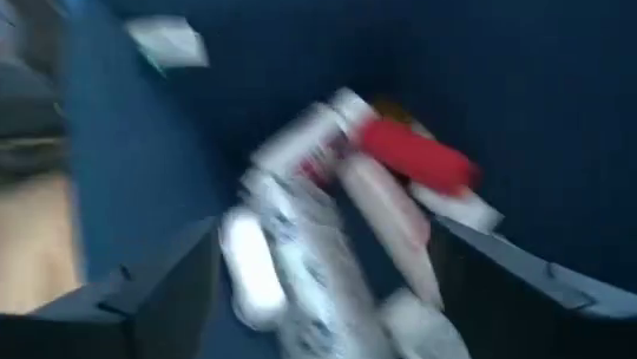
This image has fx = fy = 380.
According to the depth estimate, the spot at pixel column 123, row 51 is 25.1 cm from the camera.
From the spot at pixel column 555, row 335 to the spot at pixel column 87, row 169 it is 18.9 cm.
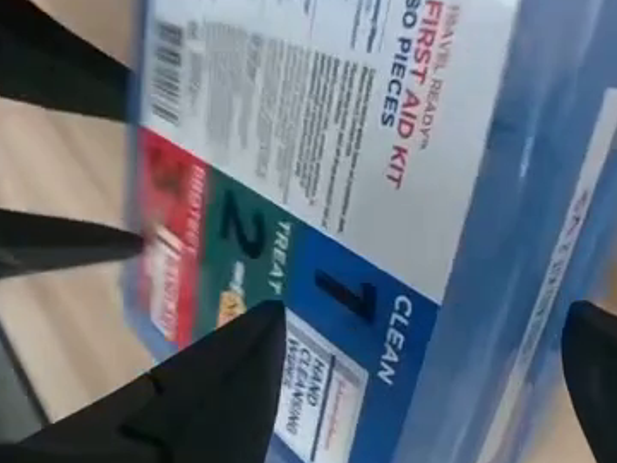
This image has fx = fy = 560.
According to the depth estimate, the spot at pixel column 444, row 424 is 11.4 cm from the camera.
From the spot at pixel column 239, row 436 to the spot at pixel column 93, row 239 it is 10.2 cm.
